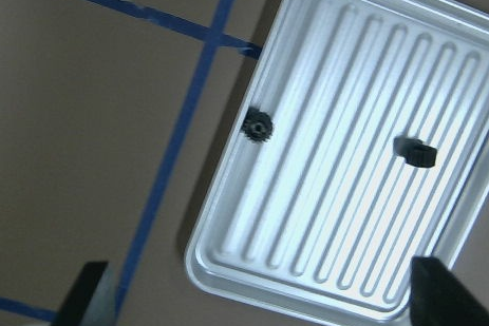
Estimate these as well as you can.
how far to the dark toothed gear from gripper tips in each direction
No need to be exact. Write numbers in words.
One centimetre to the right, one centimetre up and nineteen centimetres forward
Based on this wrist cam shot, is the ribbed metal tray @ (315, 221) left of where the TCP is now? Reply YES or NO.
NO
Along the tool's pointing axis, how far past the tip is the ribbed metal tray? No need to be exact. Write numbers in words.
Twenty-one centimetres
